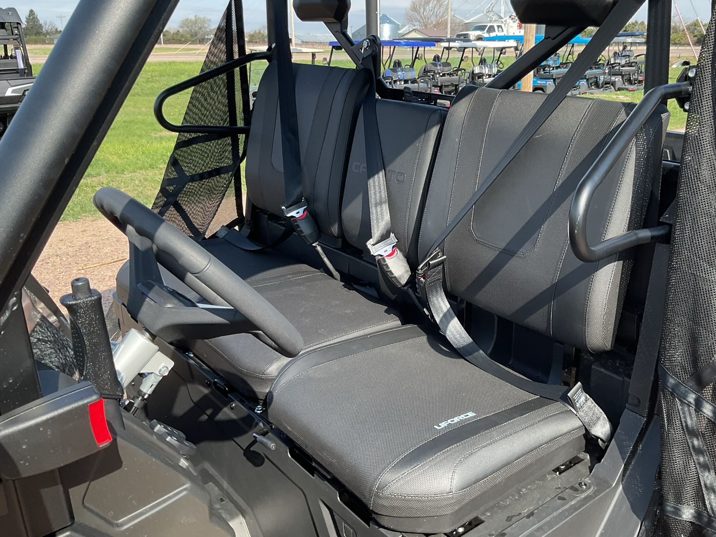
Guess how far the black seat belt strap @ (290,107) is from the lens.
252.4 centimeters
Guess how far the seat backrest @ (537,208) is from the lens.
187.9 centimeters
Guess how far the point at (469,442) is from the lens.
165.3 centimeters
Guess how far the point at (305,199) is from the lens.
247.8 centimeters
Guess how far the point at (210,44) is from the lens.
259.0 centimeters
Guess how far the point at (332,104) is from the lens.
242.9 centimeters
